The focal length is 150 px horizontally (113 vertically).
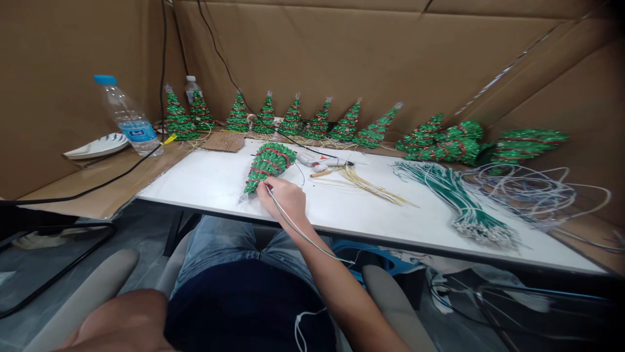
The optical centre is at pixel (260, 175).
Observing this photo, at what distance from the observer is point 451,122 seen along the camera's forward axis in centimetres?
56.8

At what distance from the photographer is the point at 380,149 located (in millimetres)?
586

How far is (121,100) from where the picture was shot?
306mm

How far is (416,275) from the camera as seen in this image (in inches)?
27.12

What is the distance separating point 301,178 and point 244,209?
178 mm

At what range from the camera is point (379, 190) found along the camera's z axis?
0.359m

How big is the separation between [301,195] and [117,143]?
0.552 meters

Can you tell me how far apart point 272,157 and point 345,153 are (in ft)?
1.031

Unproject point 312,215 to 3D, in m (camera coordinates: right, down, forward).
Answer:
(0.099, 0.100, 0.292)

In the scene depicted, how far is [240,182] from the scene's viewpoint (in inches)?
14.55

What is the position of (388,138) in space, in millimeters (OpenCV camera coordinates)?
(531, -199, 639)

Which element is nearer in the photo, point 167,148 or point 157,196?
point 157,196

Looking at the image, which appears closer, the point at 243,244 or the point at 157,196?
the point at 157,196

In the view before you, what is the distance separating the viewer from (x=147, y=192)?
1.037 feet

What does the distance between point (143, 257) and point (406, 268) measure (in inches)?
47.83

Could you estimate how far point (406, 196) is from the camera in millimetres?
362

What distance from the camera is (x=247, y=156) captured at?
1.519ft

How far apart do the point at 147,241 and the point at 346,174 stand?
1152 millimetres

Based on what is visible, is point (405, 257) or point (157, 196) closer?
point (157, 196)

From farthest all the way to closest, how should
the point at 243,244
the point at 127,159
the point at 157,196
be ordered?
the point at 243,244 > the point at 127,159 > the point at 157,196

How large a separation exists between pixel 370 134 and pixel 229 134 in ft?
1.682

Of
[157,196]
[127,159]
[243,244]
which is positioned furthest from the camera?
[243,244]

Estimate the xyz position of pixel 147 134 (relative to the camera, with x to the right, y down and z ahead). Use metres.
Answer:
(-0.271, -0.130, 0.369)
